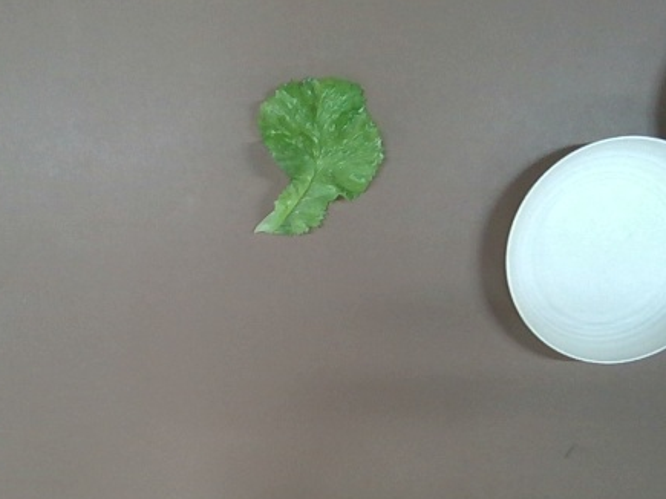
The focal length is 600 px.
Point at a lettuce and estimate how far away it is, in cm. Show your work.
Location: (319, 132)
Edge pixels: (319, 226), (321, 79)
Apparent size = sqrt((321 - 319)**2 + (226 - 79)**2) = 147 px
Physical size ~ 14.3 cm
Distance from the camera = focal length * physical size / apparent size = 600 * 14.3 / 147 = 58.4 cm
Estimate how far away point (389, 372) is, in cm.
64.3
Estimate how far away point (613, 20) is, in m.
0.574
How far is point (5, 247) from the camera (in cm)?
62.3
